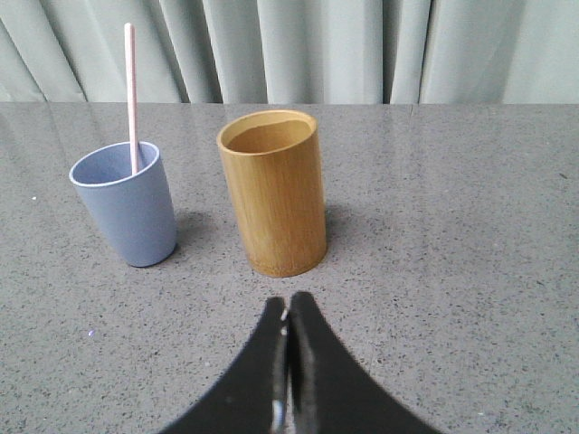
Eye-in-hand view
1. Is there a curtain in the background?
Yes, there is.
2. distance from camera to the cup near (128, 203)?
~38.0 cm.
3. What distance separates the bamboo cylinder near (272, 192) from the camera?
~34.4 cm.
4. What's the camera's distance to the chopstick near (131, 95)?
~40.7 cm.
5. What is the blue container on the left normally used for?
Holding drinks.
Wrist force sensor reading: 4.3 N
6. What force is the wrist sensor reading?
4.3 N
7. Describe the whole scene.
Two open containers, one pale blue and one brownish orange, stand on a speckled grey surface. A thin pink stick pokes up out of the blue one. Pale pleated curtains hang behind the surface, and a dark blurry shape is at the bottom of the view.
